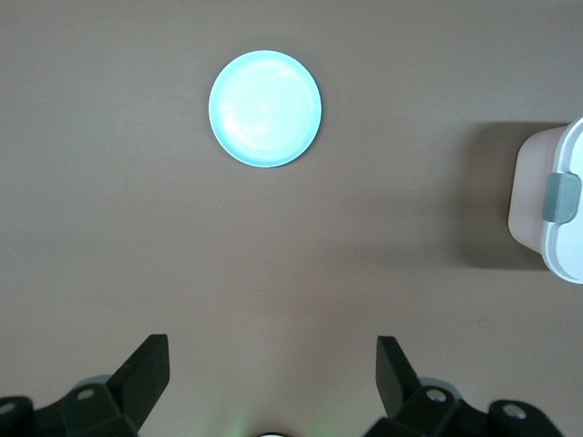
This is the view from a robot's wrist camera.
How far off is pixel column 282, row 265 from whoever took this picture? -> 25.4 in
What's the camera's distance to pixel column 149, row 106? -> 23.6 in
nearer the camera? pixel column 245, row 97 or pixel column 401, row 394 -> pixel column 401, row 394
